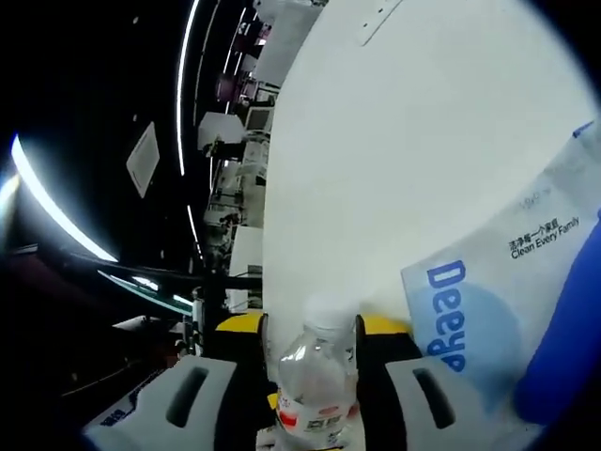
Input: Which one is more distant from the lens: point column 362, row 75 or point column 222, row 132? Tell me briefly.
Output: The farther one is point column 222, row 132.
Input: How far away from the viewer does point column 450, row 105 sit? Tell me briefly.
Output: Depth: 0.074 m.
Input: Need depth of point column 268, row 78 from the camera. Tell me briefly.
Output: Estimated at 0.704 m.
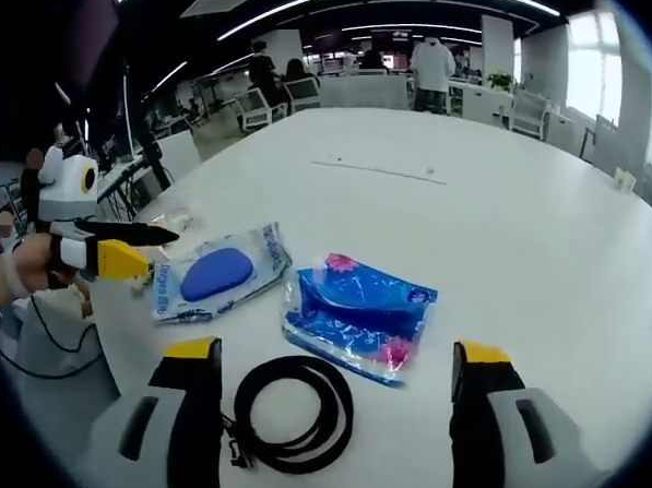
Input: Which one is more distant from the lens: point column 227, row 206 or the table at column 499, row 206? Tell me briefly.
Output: The farther one is point column 227, row 206.
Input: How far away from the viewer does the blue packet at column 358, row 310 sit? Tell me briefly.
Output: Depth: 0.195 m.
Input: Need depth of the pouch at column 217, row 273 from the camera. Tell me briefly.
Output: Estimated at 0.280 m.
